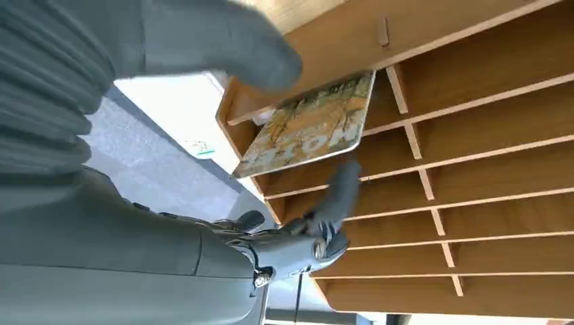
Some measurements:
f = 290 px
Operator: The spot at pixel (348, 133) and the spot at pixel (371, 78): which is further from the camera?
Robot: the spot at pixel (371, 78)
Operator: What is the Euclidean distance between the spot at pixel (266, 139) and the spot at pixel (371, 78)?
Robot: 5.3 centimetres
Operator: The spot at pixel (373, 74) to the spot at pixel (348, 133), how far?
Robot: 4.9 centimetres
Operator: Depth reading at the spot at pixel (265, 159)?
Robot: 11.4 centimetres
